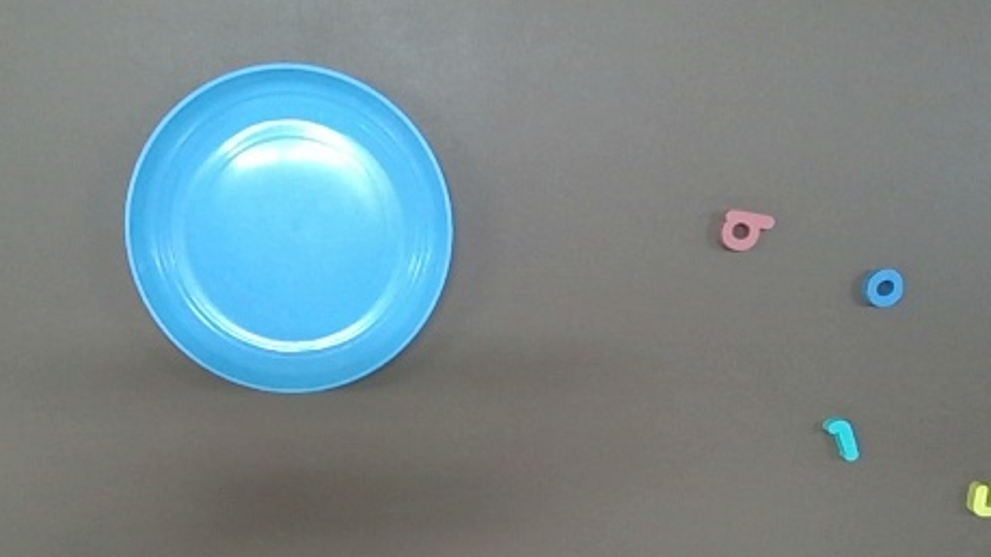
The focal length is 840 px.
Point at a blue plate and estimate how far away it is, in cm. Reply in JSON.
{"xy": [286, 195], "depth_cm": 51.8}
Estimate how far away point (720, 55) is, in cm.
51.5
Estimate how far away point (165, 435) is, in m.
0.55
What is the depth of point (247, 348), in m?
0.53
